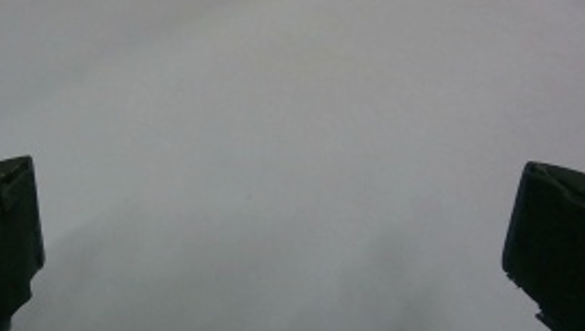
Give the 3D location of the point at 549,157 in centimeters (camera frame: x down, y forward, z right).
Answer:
(-0.3, 20.2, 10.0)

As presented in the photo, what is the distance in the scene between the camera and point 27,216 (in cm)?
7.7

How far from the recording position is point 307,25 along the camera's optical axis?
238 millimetres

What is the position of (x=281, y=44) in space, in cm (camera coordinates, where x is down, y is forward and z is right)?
(-5.7, 22.5, -0.6)

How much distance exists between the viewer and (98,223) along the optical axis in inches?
5.78

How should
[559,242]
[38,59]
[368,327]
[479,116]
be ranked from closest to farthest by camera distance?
[559,242] → [368,327] → [38,59] → [479,116]

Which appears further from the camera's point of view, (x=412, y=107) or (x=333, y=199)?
(x=412, y=107)

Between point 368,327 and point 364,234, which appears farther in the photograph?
point 364,234

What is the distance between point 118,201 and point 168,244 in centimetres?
2.4

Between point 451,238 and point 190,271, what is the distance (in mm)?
88

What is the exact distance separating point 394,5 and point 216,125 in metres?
0.14

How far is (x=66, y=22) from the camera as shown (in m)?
0.21

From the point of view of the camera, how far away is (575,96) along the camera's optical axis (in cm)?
23.2

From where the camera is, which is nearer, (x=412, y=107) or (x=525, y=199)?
(x=525, y=199)

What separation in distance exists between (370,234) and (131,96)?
0.11m

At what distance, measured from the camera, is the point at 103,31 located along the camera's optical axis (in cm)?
21.1

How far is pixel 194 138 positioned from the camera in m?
0.18

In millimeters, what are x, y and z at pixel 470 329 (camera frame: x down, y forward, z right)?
(48, 147, 52)

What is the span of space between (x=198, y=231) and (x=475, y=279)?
89 millimetres

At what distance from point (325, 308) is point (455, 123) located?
10.5 cm

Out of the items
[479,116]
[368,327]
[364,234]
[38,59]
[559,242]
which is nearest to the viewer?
[559,242]

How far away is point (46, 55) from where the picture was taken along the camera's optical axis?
194 millimetres

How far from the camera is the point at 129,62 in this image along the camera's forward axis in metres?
0.20
